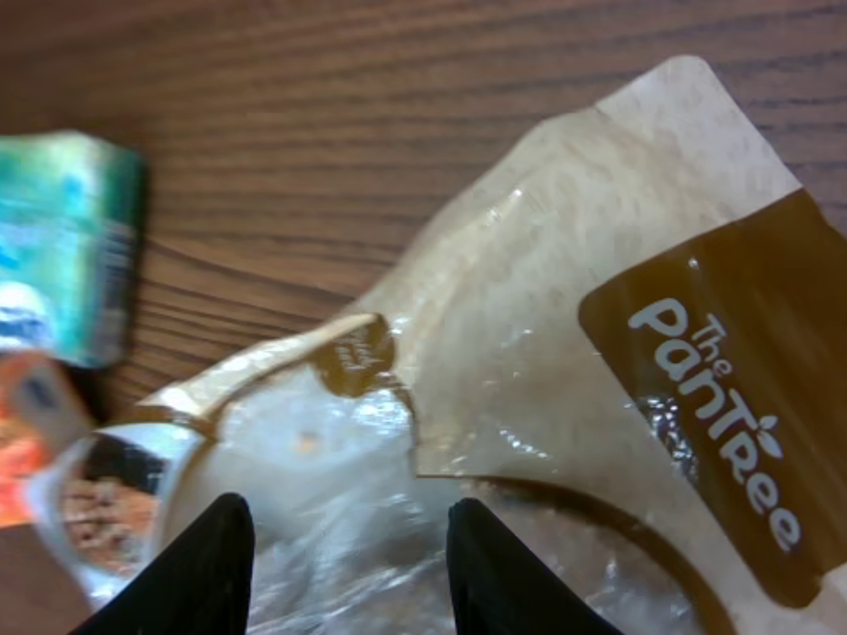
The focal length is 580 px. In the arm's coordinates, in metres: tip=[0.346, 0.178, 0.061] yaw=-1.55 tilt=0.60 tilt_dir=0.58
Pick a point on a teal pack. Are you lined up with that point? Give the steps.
Teal pack: at (55, 182)
Going straight down, the gripper lands at: (416, 476)
Gap right in the image ≈ -0.121 m
Gap up in the image ≈ 0.084 m
Image right, in the arm's axes = (cos(yaw), sin(yaw)) = (cos(-1.55), sin(-1.55)) = (0.021, -1.000)
Image up, in the arm's axes = (-sin(yaw), cos(yaw)) = (1.000, 0.021)
Move = gap right * image right + gap up * image up = -0.121 * (0.021, -1.000) + 0.084 * (1.000, 0.021) = (0.081, 0.123) m
Goal = tip + move = (0.346, 0.178) + (0.081, 0.123) = (0.427, 0.301) m
Distance to move = sqrt(0.081^2 + 0.123^2) = 0.147 m
Lined up (within 0.02 m)? 0.147 >= 0.02, so no
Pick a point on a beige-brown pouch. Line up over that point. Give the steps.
Beige-brown pouch: at (625, 298)
Going straight down, the gripper lands at: (416, 476)
Gap right in the image ≈ 0.046 m
Gap up in the image ≈ 0.040 m
Image right, in the arm's axes = (cos(yaw), sin(yaw)) = (cos(-1.55), sin(-1.55)) = (0.021, -1.000)
Image up, in the arm's axes = (-sin(yaw), cos(yaw)) = (1.000, 0.021)
Move = gap right * image right + gap up * image up = 0.046 * (0.021, -1.000) + 0.040 * (1.000, 0.021) = (0.041, -0.045) m
Goal = tip + move = (0.346, 0.178) + (0.041, -0.045) = (0.387, 0.133) m
Distance to move = sqrt(0.041^2 + (-0.045)^2) = 0.061 m
Lined up to begin with (within 0.02 m)? 0.061 >= 0.02, so no
